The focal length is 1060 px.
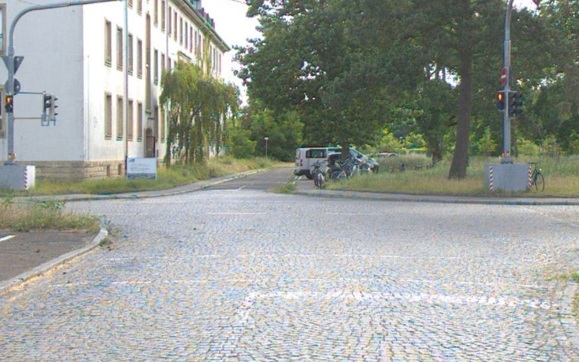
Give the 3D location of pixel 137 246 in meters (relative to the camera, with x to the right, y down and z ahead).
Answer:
(-2.52, 1.04, 17.97)

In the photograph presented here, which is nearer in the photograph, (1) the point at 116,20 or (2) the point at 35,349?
(2) the point at 35,349

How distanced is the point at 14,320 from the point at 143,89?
53683 millimetres

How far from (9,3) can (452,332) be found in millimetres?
42132

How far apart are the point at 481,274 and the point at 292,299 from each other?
11.1 feet

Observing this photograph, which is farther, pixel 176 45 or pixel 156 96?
pixel 176 45

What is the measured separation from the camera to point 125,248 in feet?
58.3

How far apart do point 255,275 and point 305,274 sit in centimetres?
65

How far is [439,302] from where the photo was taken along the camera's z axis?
36.1ft

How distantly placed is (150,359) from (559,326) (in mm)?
3989

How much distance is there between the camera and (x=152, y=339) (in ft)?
29.2

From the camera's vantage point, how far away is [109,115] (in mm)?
53924

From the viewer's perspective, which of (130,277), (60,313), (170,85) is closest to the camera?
(60,313)

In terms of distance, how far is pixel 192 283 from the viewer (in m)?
12.7

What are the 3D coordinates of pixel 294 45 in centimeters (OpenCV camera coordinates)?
(23, -666, 5445)

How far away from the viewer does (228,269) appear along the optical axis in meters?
14.2

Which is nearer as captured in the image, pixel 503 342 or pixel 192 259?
pixel 503 342

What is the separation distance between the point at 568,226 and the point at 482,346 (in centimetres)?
1437

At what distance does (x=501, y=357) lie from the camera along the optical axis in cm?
814

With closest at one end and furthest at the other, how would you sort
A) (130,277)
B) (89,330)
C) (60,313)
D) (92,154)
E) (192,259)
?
(89,330)
(60,313)
(130,277)
(192,259)
(92,154)

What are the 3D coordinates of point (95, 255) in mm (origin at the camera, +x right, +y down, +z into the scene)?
(-3019, 1110, 16885)

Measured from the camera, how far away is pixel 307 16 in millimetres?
55874

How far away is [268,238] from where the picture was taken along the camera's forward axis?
18.8 m
